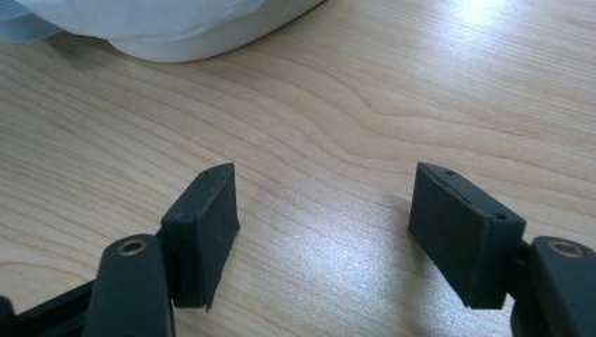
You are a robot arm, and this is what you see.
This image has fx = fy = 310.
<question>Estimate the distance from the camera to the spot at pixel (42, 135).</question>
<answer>12.7 centimetres</answer>
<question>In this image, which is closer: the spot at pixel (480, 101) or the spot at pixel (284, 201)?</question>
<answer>The spot at pixel (284, 201)</answer>
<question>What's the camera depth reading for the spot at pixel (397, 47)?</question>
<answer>15.2 centimetres</answer>
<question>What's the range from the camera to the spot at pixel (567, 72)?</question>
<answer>14.2 centimetres</answer>
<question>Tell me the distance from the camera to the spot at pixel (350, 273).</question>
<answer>9.8 centimetres</answer>
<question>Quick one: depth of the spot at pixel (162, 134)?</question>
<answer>12.6 centimetres</answer>
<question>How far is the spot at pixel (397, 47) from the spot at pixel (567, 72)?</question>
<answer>7.9 centimetres</answer>
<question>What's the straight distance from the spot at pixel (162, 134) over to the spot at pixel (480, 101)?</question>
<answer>13.8 centimetres</answer>
